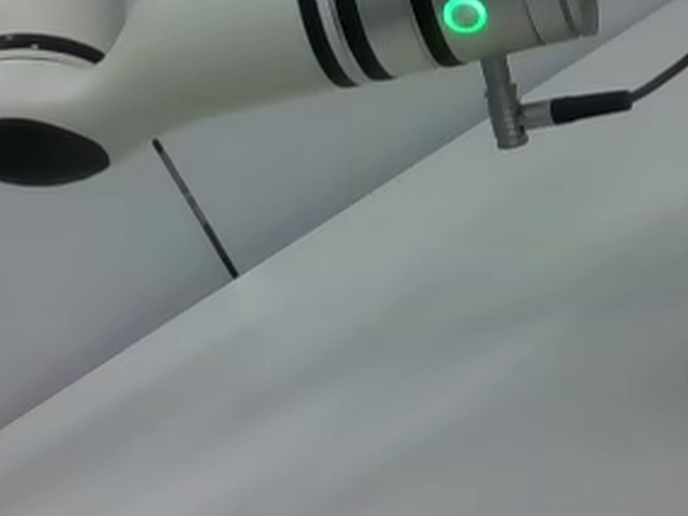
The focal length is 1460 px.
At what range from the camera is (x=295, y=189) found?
0.882m

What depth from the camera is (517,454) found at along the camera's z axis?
0.512 metres

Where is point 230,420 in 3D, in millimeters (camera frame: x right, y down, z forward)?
(-51, 74, 671)

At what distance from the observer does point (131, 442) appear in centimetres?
70.8

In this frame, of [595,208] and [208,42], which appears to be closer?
[208,42]

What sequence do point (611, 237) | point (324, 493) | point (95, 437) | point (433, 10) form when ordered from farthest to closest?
point (95, 437), point (611, 237), point (324, 493), point (433, 10)

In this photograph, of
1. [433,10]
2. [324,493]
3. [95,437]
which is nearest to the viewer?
[433,10]

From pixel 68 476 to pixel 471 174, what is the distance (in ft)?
0.884

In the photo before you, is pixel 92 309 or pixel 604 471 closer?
pixel 604 471

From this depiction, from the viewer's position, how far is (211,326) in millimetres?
805

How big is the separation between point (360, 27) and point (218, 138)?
1.414 ft

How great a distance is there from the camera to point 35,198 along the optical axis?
82.4cm

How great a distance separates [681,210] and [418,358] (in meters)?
0.129

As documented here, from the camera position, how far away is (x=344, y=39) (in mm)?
440

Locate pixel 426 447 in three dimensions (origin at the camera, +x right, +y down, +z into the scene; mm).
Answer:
(31, 71, 551)

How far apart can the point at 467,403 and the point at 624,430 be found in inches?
3.46

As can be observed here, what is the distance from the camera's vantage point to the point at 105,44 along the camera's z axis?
0.474m

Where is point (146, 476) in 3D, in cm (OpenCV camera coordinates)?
(-8.8, 9.7, 66.2)

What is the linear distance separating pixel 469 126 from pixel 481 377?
352 mm

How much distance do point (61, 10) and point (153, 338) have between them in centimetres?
38.5

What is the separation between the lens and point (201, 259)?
87.3 centimetres

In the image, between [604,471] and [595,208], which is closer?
[604,471]

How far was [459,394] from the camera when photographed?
0.575 meters
